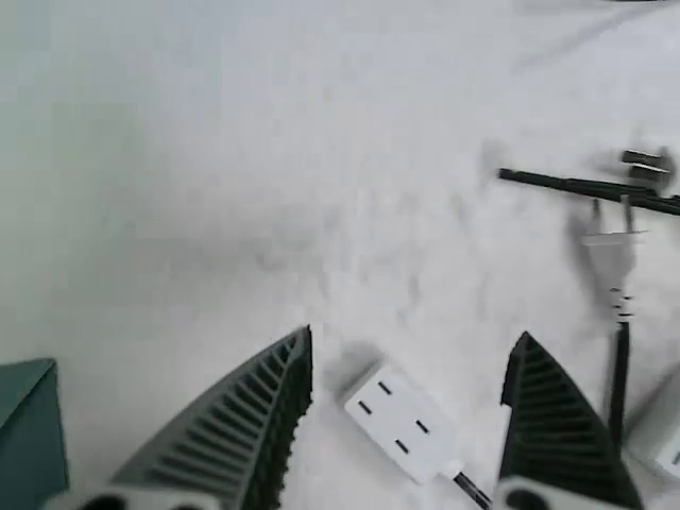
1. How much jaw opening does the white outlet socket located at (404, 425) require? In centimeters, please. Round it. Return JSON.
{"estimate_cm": 3}
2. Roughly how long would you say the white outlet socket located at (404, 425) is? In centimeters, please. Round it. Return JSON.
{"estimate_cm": 6}
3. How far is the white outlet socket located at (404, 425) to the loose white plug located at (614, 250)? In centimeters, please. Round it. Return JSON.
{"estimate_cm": 12}
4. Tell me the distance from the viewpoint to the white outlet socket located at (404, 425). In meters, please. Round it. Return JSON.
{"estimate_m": 0.22}
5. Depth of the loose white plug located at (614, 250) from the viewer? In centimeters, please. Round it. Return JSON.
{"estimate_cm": 22}
